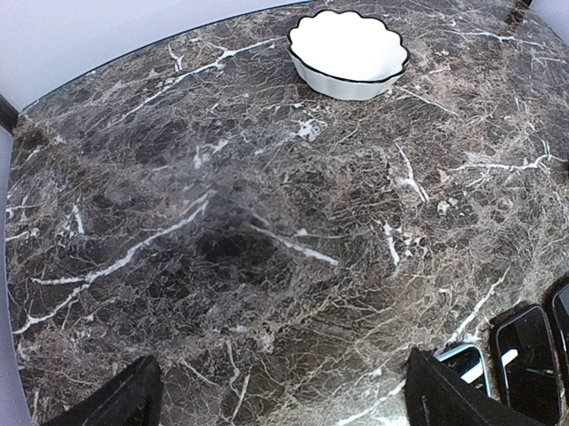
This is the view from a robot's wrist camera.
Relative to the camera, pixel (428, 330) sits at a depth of 23 centimeters.
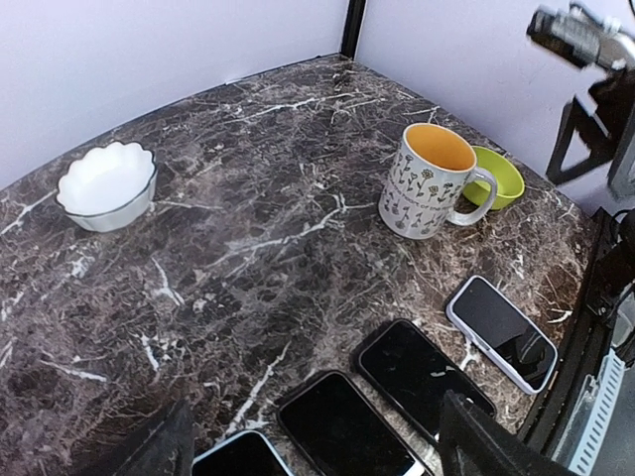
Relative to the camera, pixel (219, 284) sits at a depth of 35 centimeters.
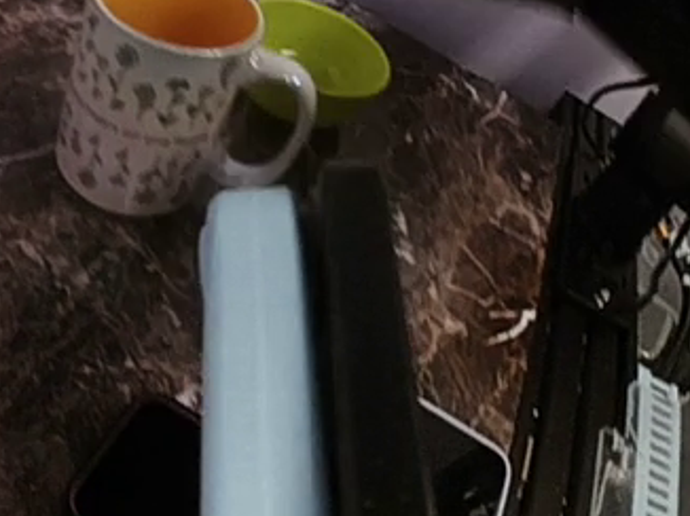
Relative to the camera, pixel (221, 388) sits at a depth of 7 centimeters.
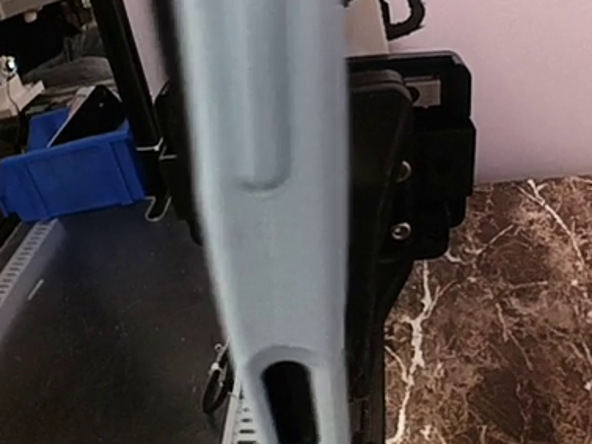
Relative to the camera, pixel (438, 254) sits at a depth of 18 centimeters.
